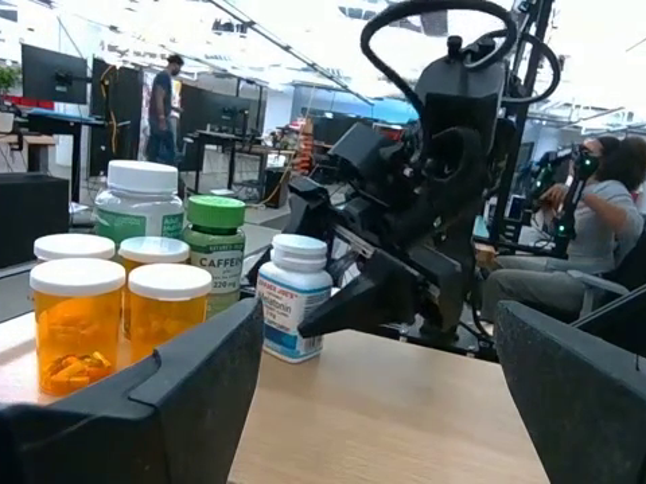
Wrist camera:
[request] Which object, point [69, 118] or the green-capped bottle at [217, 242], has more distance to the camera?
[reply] point [69, 118]
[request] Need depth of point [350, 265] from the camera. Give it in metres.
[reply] 0.333
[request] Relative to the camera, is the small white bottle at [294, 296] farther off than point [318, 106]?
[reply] no
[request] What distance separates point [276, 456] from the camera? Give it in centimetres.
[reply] 21.8
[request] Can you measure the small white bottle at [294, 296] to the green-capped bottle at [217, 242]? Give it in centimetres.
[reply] 7.9
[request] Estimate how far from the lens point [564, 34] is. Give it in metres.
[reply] 3.703
